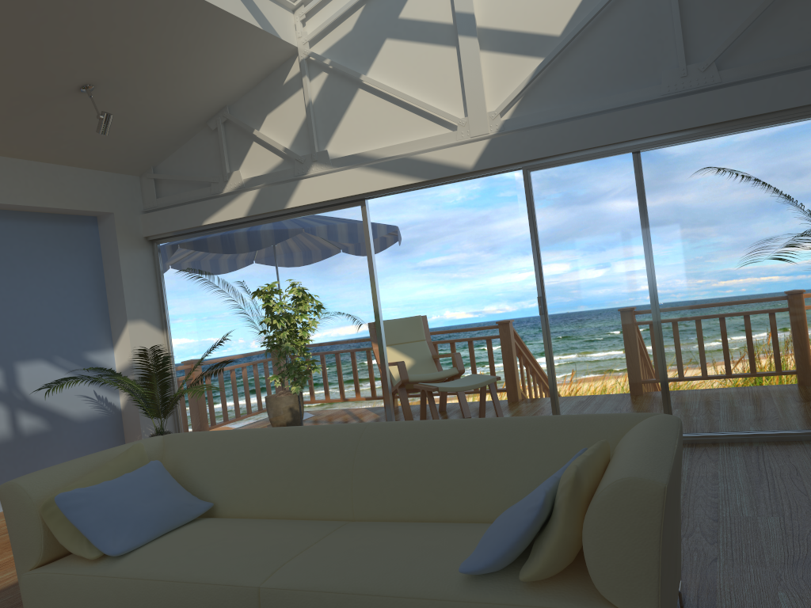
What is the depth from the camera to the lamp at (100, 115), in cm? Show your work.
Opposite edges: (88, 83), (107, 134)
True size across the view: about 37.7 cm
Apparent size = sqrt((107 - 88)^2 + (134 - 83)^2) = 54 px
Focal length: about 700 px
Depth = focal length * true size / apparent size = 700 * 37.7 / 54 = 488.7 cm
